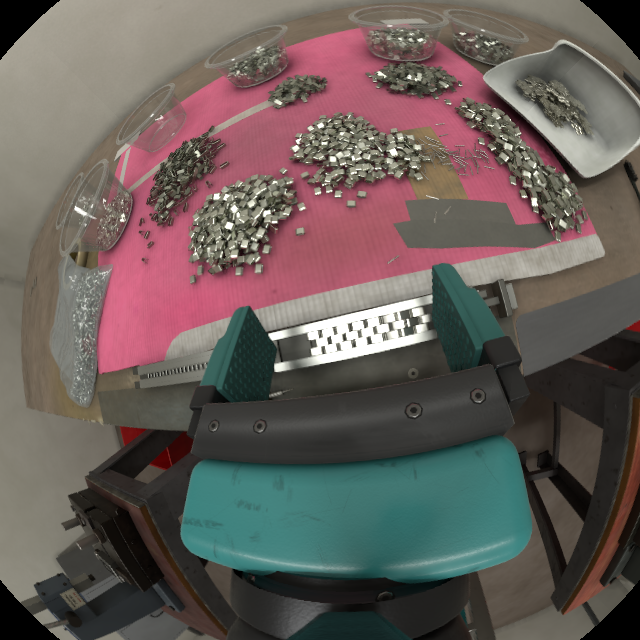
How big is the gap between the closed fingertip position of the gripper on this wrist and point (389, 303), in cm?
4.3

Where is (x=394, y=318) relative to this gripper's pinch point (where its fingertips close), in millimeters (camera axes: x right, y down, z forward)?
(32, 3, 16)

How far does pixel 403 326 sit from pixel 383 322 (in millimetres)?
13

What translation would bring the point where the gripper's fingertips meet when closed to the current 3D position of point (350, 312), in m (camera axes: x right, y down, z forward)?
(0.007, -0.001, 0.034)

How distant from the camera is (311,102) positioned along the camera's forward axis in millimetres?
192

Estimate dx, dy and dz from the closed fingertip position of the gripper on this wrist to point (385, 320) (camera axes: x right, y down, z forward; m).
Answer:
(0.027, 0.004, 0.019)

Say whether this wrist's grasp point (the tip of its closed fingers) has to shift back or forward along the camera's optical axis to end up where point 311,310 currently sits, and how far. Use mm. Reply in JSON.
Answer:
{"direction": "forward", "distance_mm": 40}

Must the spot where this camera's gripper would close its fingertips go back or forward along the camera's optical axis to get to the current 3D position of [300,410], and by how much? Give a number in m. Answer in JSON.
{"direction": "back", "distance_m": 0.063}

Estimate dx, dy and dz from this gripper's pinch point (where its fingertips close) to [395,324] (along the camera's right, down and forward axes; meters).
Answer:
(0.033, 0.007, 0.015)

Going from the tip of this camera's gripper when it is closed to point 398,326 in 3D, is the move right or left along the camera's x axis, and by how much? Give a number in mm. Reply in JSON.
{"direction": "right", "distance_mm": 34}

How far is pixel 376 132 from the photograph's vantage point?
6.60 inches

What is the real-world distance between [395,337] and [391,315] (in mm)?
14

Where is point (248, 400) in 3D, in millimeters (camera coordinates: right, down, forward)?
(-33, 38, 108)

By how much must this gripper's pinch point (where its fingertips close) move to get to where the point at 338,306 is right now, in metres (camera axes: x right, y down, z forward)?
(-0.001, -0.005, 0.035)

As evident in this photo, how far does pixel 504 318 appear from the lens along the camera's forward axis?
0.456 feet

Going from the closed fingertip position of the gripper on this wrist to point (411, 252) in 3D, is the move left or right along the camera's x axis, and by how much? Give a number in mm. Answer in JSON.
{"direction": "right", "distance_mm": 49}

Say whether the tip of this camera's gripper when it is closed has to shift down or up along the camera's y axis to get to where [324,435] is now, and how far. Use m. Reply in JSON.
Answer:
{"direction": "down", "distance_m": 0.034}

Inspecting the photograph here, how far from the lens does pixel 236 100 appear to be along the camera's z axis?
22.4 centimetres

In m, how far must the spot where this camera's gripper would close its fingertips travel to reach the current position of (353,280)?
0.042
